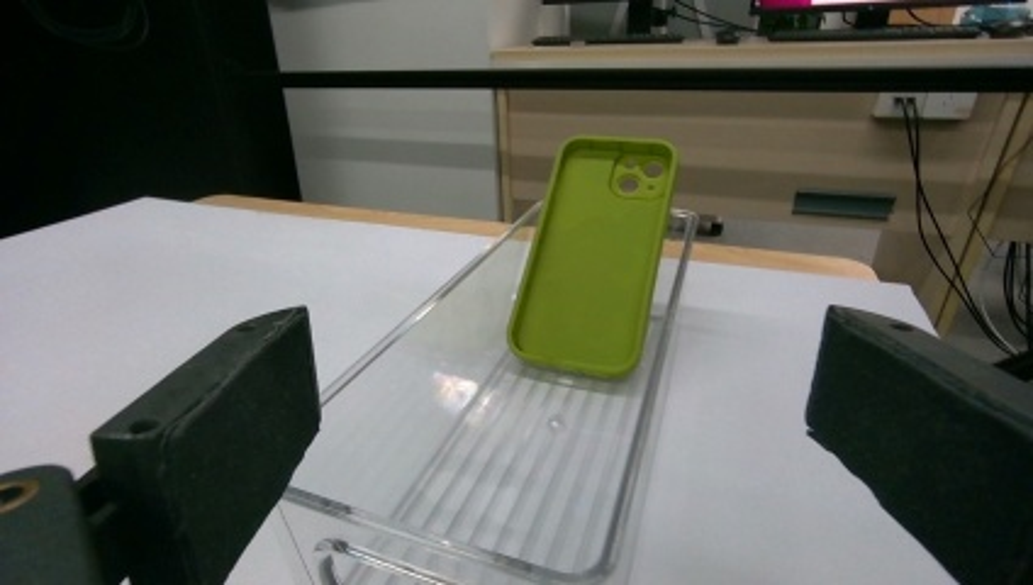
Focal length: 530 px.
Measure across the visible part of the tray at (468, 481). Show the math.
True size ≈ 9.9 cm
Edges: (350, 370), (654, 426)
Size in pixels = √((654 - 350)² + (426 - 370)²) = 309 px
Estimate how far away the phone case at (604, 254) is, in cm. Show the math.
True size ≈ 7.4 cm
Edges: (533, 240), (655, 264)
Size in pixels = √((655 - 533)² + (264 - 240)²) = 124 px
Depth = focal length · true size / size in pixels = 530 · 7.4 / 124 = 31.6 cm
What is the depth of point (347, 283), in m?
0.414
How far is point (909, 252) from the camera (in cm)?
149.2
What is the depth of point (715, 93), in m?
1.299
